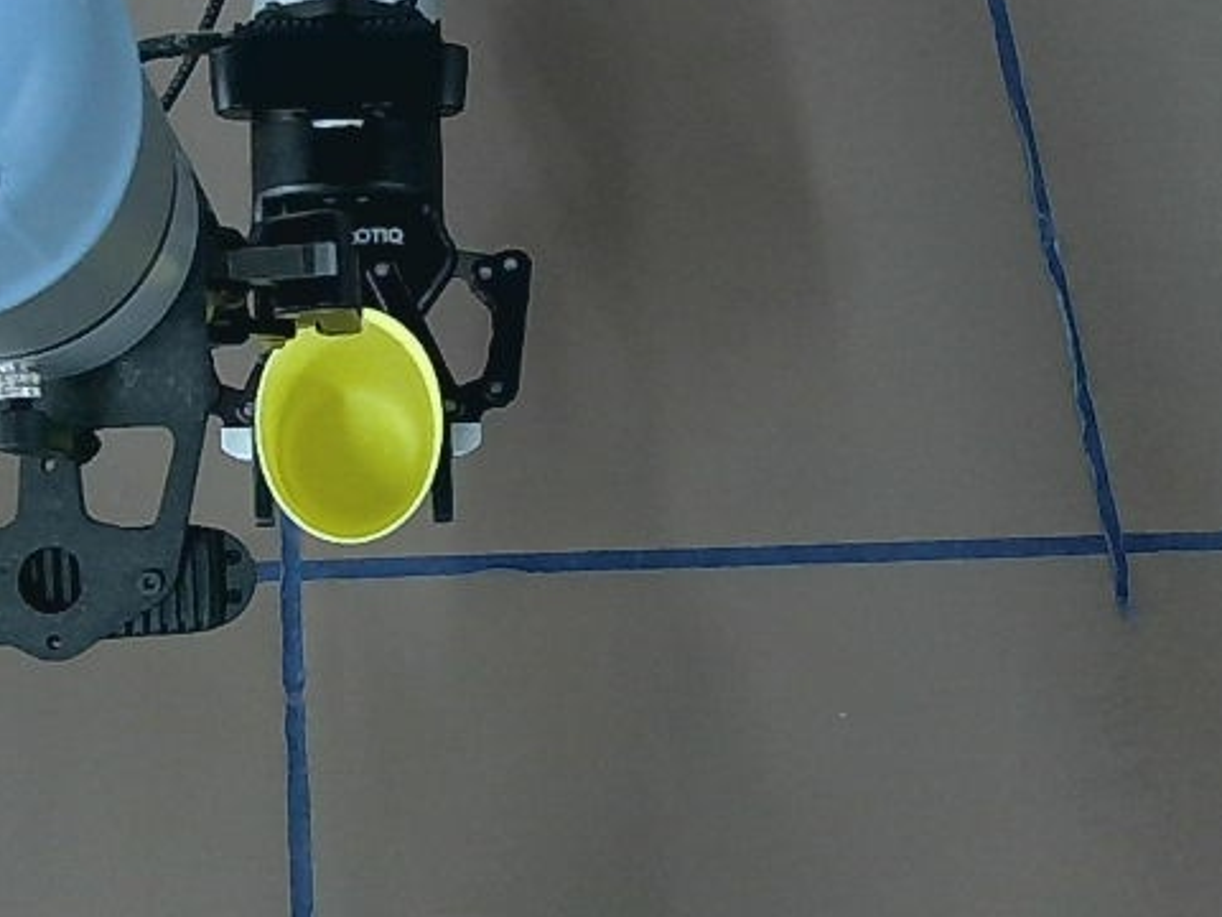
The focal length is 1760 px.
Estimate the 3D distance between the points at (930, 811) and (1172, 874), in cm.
10.9
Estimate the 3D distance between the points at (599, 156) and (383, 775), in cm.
34.6
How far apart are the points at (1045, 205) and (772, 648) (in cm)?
29.7
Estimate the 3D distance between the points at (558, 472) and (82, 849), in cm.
28.4
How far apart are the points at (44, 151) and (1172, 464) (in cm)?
76.0
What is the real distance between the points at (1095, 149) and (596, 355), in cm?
30.8
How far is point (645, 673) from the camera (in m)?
0.82
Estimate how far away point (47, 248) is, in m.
0.28
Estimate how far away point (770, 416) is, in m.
0.88
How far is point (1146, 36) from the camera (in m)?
0.98
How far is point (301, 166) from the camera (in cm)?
65.6
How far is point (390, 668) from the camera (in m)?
0.82
